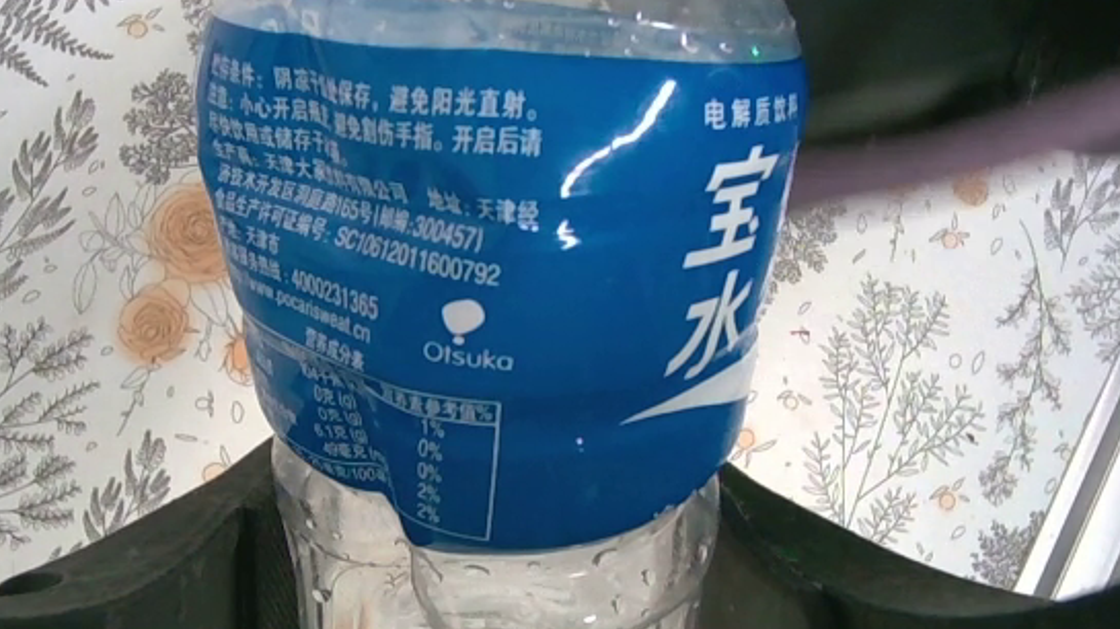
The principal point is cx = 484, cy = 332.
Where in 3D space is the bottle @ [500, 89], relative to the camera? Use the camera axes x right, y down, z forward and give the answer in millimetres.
(1, -19, 61)
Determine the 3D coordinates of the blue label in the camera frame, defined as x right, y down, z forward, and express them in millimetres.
(1, -6, 65)
